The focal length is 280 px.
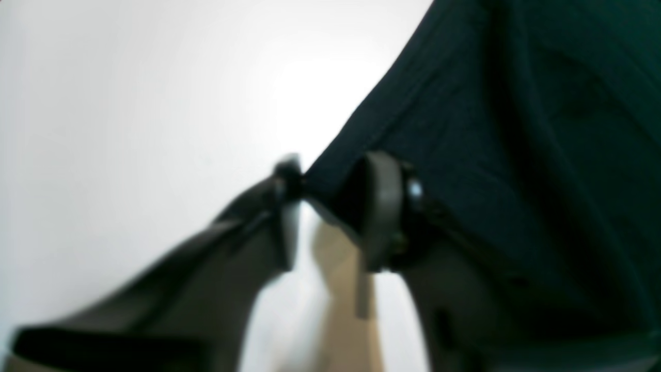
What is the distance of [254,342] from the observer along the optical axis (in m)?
0.114

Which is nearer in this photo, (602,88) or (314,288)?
(314,288)

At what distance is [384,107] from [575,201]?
11.6 cm

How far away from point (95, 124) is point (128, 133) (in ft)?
0.050

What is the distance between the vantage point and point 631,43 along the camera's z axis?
175 millimetres

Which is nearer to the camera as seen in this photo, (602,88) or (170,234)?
(170,234)

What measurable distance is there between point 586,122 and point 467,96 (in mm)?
77

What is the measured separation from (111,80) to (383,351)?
0.576 ft

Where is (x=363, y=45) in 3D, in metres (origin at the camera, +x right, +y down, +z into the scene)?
(0.015, -0.079, 0.153)

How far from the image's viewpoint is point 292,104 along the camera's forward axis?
0.140 metres

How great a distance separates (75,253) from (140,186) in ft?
0.118

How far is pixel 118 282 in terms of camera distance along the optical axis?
0.113 m

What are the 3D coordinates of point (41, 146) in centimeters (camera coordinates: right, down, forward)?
(-13.0, -1.8, 12.1)

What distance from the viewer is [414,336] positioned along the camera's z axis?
0.122 meters

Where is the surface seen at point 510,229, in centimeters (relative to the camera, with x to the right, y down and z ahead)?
(9.2, 2.1, 14.7)

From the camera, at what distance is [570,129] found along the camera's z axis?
0.162m

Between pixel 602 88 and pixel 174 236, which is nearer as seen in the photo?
pixel 174 236

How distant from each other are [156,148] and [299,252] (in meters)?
0.080

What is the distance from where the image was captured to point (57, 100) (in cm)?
12.6

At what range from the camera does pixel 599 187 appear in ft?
0.512

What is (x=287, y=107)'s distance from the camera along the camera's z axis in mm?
140
